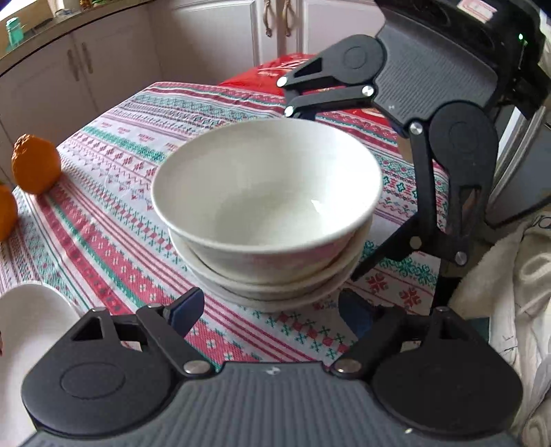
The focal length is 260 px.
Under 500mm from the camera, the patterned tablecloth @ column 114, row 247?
yep
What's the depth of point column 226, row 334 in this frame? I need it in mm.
approx. 160mm
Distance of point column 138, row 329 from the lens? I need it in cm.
approx. 9.3cm
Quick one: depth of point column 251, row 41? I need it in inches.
approx. 27.4in
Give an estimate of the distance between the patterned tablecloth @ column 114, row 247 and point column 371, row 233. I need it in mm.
approx. 229mm
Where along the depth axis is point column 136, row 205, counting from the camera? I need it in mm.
approx. 235mm
